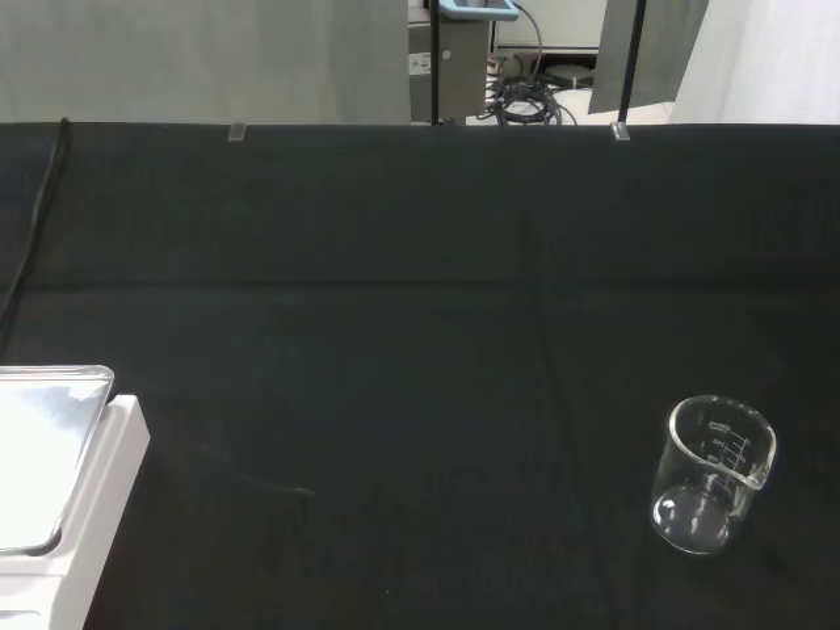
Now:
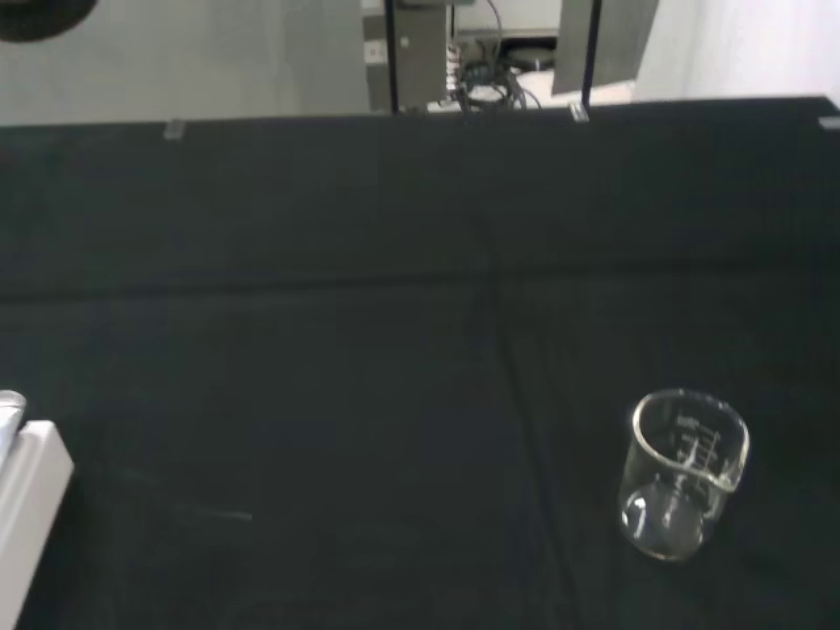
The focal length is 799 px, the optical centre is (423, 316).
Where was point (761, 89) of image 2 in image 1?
[797, 118]
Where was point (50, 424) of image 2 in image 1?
[134, 398]
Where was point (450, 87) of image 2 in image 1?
[489, 101]
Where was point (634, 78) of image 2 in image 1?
[672, 99]
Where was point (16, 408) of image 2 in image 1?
[105, 381]
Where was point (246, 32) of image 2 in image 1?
[296, 39]
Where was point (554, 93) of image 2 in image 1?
[591, 111]
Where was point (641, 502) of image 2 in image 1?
[670, 503]
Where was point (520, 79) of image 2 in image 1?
[557, 95]
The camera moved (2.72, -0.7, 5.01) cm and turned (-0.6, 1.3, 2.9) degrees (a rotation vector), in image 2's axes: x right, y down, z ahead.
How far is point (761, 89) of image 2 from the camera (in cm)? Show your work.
In image 1: (797, 118)
Lens distortion: small
With the camera's turn undone = (797, 118) rotated by (0.6, -1.3, -2.9) degrees = (766, 93)
Shift in x = 766 - 761 = 5 px, too small to triangulate
Depth by eye ≈ 140.1 cm
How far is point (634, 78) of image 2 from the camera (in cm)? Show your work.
In image 1: (672, 99)
Lens distortion: small
With the camera's turn undone = (672, 99) rotated by (0.6, -1.3, -2.9) degrees = (642, 80)
Shift in x = 642 - 634 = 8 px, too small to triangulate
Depth by eye ≈ 206.1 cm
